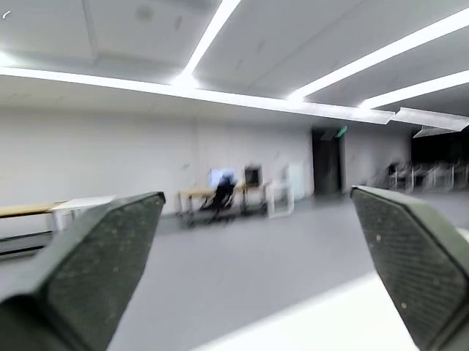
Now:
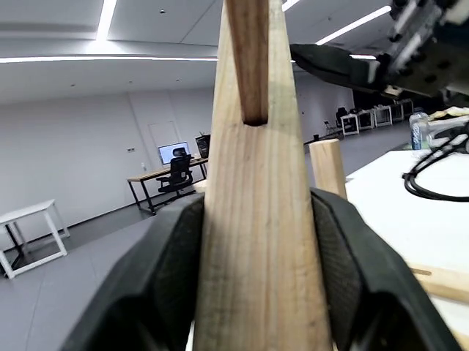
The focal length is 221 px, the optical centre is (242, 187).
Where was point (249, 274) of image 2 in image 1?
out of view
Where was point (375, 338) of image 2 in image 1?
on the gripper
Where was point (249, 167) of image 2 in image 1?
out of view
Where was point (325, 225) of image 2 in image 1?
on the gripper
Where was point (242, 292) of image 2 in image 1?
out of view
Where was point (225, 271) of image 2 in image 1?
out of view
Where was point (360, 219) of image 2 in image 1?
moved
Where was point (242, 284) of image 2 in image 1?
out of view
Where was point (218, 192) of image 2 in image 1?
moved
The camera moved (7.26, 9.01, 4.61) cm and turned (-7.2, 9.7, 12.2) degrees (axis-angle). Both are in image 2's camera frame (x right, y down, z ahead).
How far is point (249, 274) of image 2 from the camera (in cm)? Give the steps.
Match in image 1: out of view, so can't triangulate
Depth ≈ 7.1 cm
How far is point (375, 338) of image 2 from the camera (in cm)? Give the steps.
Match in image 1: it moves with the camera, so can't triangulate
Depth ≈ 5.4 cm
